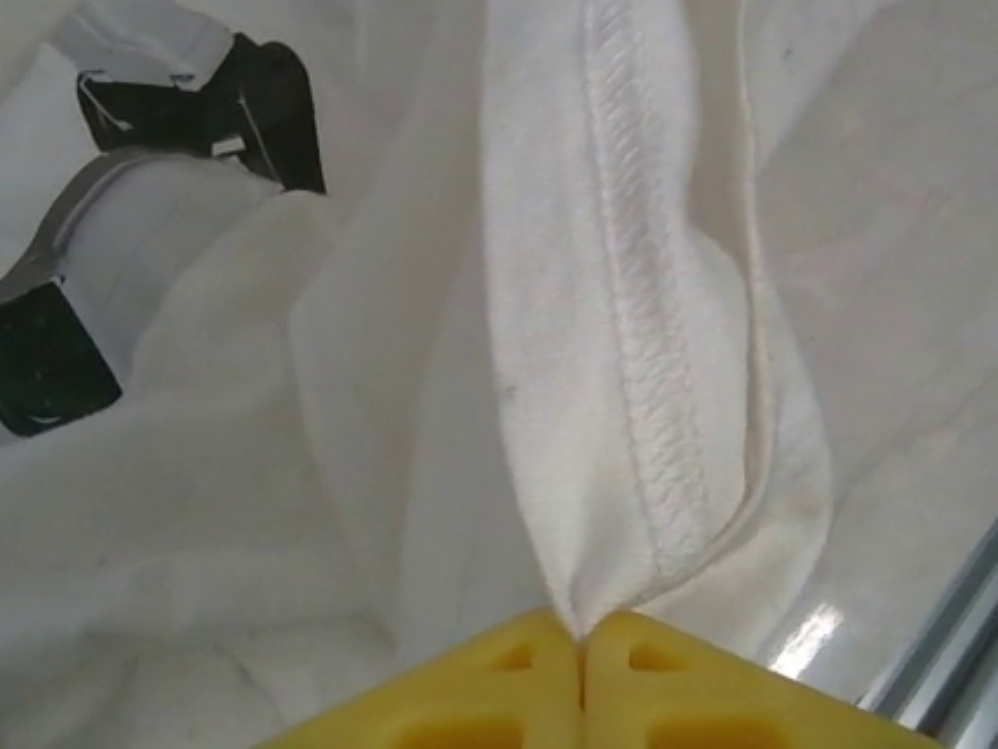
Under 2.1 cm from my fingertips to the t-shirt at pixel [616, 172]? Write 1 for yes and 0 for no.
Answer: 0
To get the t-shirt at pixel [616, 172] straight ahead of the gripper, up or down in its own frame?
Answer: up
